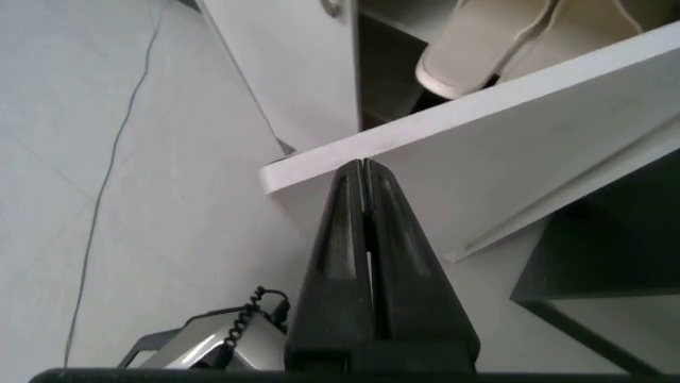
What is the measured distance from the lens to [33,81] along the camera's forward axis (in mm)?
1390

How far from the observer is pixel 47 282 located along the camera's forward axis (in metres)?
1.14

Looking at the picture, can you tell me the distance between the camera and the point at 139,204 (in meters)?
1.19

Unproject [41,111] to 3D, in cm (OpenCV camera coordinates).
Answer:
(-115.5, -30.5, 134.3)

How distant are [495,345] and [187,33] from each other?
1533 mm

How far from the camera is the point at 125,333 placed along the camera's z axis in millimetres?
1060

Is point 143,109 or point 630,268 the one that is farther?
point 143,109

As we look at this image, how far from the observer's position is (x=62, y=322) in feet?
3.58

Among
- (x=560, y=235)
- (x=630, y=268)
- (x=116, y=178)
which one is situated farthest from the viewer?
(x=116, y=178)

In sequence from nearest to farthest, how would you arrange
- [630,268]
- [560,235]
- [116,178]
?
1. [630,268]
2. [560,235]
3. [116,178]

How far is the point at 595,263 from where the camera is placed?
0.66 metres

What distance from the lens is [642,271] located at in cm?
52.5

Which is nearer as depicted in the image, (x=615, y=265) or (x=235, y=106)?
(x=615, y=265)

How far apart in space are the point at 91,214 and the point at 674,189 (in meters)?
1.54

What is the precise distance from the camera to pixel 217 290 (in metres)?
1.07

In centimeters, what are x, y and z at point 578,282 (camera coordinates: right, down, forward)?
(47.7, 18.4, 67.7)

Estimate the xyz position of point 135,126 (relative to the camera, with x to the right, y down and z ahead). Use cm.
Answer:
(-76.1, -23.9, 129.9)

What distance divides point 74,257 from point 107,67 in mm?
762

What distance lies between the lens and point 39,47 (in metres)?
1.44

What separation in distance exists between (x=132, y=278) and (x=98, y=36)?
103.6cm

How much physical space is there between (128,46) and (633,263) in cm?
173.8

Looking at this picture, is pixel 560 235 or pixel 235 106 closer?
pixel 560 235

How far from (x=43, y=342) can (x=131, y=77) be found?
0.97 meters
